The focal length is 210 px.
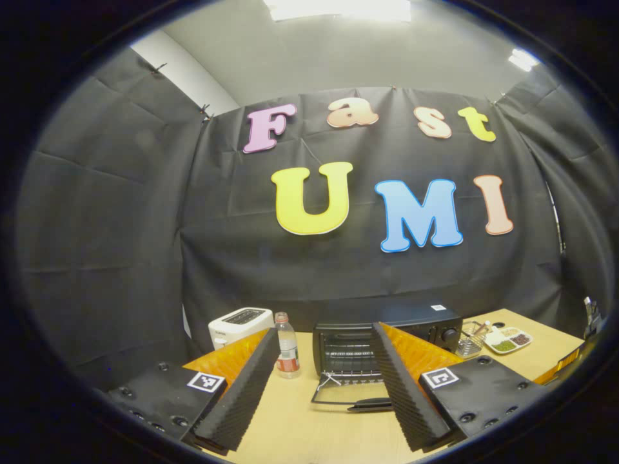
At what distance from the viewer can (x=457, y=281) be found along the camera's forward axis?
2.178 ft

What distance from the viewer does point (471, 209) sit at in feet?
2.30

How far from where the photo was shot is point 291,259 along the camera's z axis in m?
0.83

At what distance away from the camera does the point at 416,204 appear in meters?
0.76

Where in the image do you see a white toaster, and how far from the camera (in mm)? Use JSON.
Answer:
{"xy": [240, 324], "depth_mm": 507}

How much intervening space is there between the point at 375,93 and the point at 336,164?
697mm

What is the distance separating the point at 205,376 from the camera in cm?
6.3

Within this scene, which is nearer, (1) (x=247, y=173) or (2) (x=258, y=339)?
(2) (x=258, y=339)

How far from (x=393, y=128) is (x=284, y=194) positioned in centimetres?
66.7

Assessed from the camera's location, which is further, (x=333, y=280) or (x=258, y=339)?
(x=333, y=280)

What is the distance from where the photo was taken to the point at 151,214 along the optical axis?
71.7cm

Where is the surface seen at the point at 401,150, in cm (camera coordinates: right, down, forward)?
(42.2, -43.5, 82.3)

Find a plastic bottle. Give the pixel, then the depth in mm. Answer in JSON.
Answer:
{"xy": [287, 350], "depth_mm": 440}

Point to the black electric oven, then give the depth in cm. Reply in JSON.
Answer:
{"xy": [422, 319], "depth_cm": 37.7}

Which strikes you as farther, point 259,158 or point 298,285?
point 259,158

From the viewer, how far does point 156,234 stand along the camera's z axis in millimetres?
729

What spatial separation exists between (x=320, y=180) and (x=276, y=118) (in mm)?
583

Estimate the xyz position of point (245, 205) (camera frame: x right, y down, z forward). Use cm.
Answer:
(-29.5, -14.0, 90.8)

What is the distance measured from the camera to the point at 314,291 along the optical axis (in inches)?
31.17

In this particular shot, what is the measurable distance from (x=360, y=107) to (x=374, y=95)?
174 millimetres
